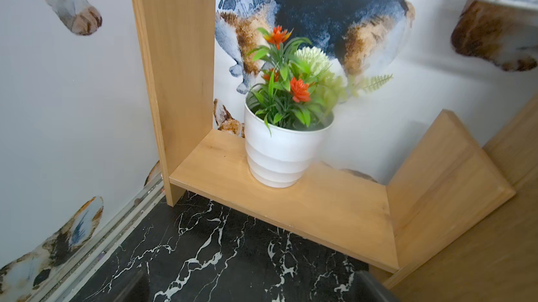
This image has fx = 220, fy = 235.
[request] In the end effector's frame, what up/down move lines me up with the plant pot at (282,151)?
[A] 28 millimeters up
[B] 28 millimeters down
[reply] [B]
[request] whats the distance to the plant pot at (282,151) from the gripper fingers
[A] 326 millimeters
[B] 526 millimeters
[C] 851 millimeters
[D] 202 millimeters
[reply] [D]
